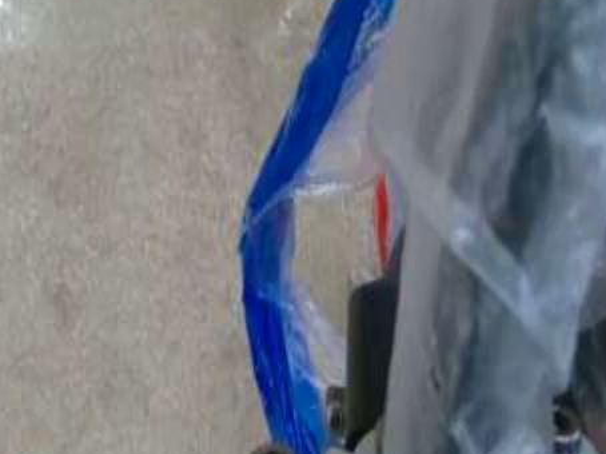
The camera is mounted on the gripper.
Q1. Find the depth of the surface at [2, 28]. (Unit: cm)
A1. 37.3

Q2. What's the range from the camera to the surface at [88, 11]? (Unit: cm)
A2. 38.1

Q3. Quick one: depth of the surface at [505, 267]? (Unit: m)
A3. 0.072

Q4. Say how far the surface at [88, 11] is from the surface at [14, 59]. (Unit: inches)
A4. 1.7

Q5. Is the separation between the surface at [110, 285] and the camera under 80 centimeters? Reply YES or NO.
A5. YES.

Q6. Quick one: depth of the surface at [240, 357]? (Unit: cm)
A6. 40.9

